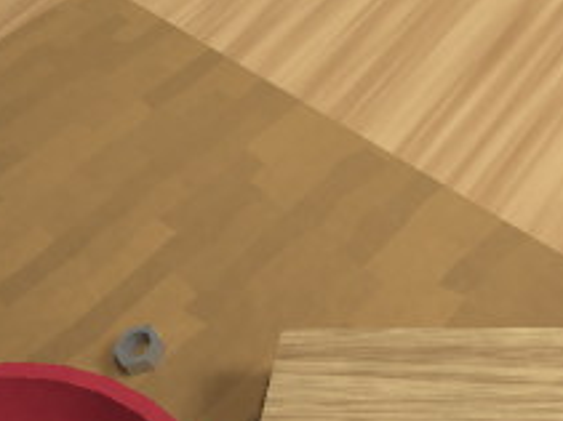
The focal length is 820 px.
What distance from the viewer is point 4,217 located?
0.247 metres

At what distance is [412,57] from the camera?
0.242m

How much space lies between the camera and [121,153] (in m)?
0.251

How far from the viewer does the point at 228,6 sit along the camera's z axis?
286mm

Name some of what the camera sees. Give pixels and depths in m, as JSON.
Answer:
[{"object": "nut", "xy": [134, 342], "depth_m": 0.202}]
